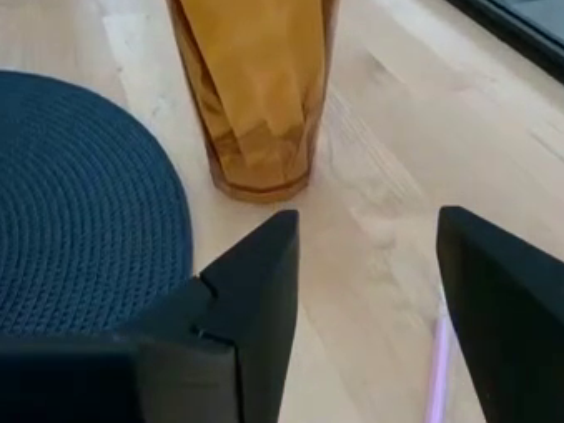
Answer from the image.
Q1. If a person looks straight into the lens, is the thin pink stick at pixel 438,367 on their left side relative to the amber cup at pixel 250,19?
A1. yes

Q2. If the thin pink stick at pixel 438,367 slid into the amber cup at pixel 250,19, which way would the amber cup at pixel 250,19 get knocked from the camera's view, right or left?
A2. left

